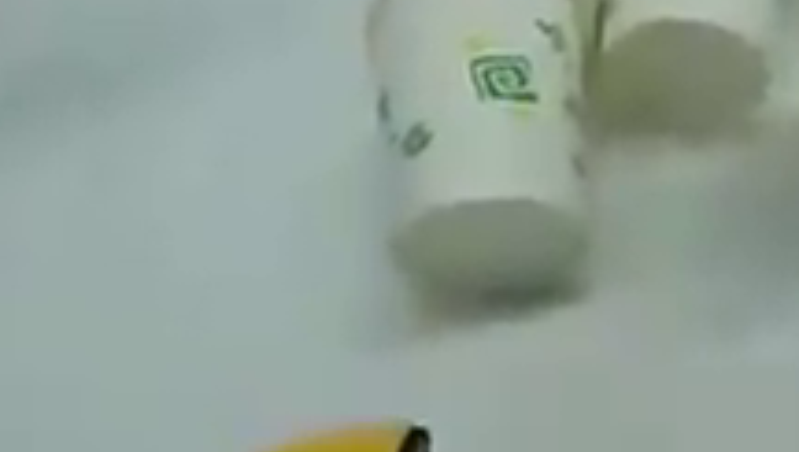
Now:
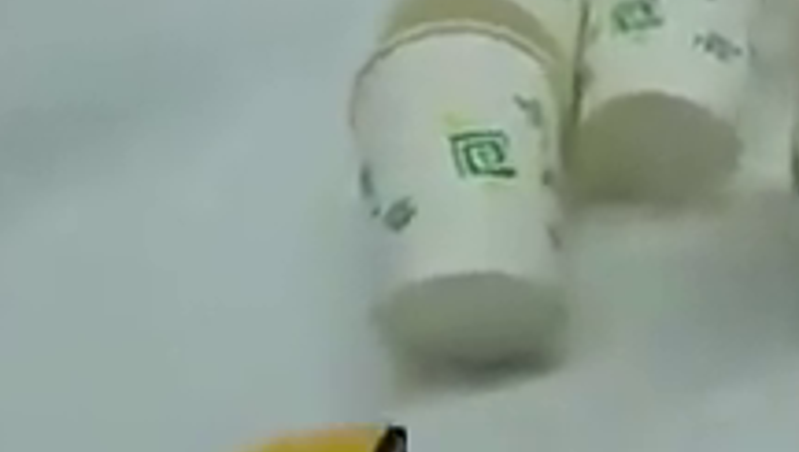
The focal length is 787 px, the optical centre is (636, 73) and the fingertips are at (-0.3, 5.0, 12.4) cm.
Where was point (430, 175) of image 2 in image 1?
[449, 100]
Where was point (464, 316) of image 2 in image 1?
[484, 246]
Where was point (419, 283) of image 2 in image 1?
[439, 210]
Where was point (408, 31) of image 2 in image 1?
out of view
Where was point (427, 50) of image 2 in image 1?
out of view
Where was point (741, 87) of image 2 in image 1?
[769, 13]
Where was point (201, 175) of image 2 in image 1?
[216, 111]
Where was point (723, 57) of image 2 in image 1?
out of view
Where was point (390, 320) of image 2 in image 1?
[408, 249]
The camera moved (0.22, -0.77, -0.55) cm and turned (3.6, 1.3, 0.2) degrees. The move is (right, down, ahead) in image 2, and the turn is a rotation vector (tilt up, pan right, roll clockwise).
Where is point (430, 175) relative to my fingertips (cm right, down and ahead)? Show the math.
Match in image 1: (449, 100)
Lens distortion: too large to triangulate
Depth by eye ≈ 20.6 cm
Right of the camera ≈ -5.6 cm
Down from the camera ≈ 2.7 cm
From the fingertips = (right, down, depth) - fingertips = (-5.6, 2.7, 20.6) - (-0.3, 5.0, 12.4) = (-5.3, -2.3, 8.2) cm
Would the fingertips close on that exact spot? no
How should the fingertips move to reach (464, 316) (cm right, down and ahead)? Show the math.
Match in image 1: (484, 246)
Lens distortion: too large to triangulate
Depth by eye ≈ 20.1 cm
Right of the camera ≈ -4.6 cm
Down from the camera ≈ 6.5 cm
From the fingertips = (right, down, depth) - fingertips = (-4.6, 6.5, 20.1) - (-0.3, 5.0, 12.4) = (-4.3, 1.5, 7.7) cm
Would the fingertips close on that exact spot? no
